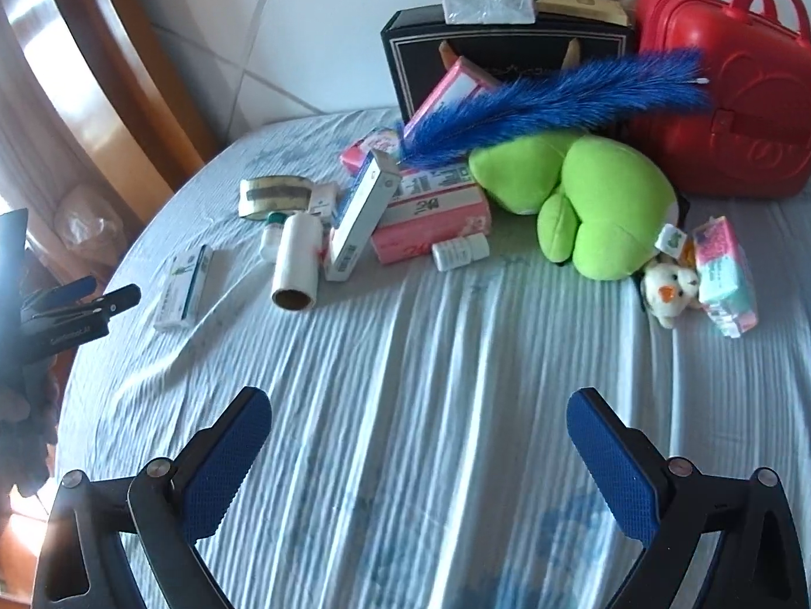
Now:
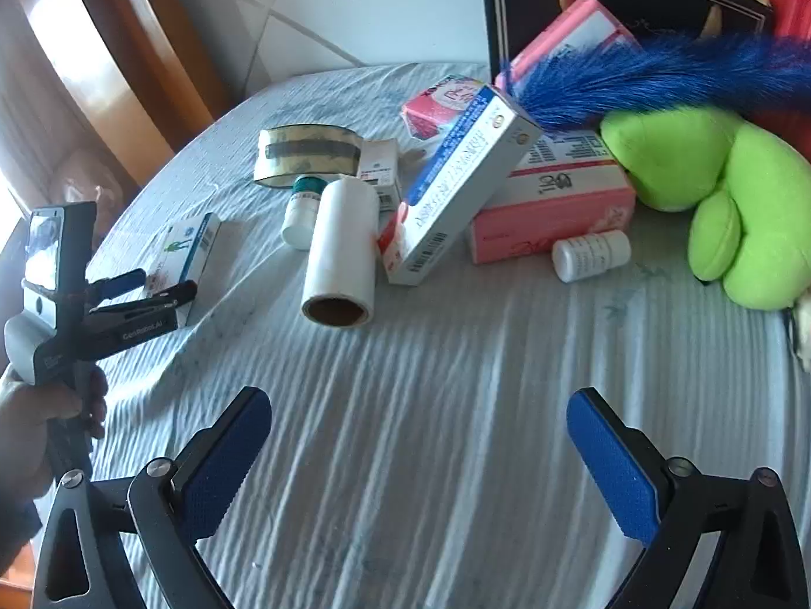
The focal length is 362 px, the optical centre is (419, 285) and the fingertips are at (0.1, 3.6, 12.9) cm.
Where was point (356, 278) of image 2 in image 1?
[305, 277]
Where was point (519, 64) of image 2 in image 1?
[414, 119]
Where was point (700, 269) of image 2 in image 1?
[548, 254]
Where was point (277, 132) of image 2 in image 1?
[253, 182]
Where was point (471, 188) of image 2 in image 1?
[363, 217]
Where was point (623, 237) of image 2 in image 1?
[482, 237]
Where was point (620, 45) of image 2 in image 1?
[482, 95]
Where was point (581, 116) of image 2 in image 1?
[450, 155]
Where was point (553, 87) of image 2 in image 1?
[428, 137]
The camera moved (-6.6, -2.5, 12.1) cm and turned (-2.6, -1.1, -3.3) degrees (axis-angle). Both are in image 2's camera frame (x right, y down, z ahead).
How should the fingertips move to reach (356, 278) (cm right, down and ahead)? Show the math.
Match in image 1: (305, 277)
Lens distortion: too large to triangulate
Depth ≈ 21.6 cm
Right of the camera = (x − centre x) × depth ÷ focal length = (356 − 419) × 21.6 ÷ 362 = -3.8 cm
Down from the camera = (y − centre y) × depth ÷ focal length = (278 − 285) × 21.6 ÷ 362 = -0.4 cm
From the fingertips = (right, down, depth) − fingertips = (-3.8, -0.4, 21.6) − (0.1, 3.6, 12.9) = (-3.9, -4.0, 8.7) cm
Between the fingers? no
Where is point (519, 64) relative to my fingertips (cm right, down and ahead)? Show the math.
Match in image 1: (414, 119)
Lens distortion: too large to triangulate
Depth ≈ 23.7 cm
Right of the camera ≈ 7.8 cm
Down from the camera ≈ -17.3 cm
From the fingertips = (right, down, depth) − fingertips = (7.8, -17.3, 23.7) − (0.1, 3.6, 12.9) = (7.7, -20.9, 10.8) cm
Between the fingers? no
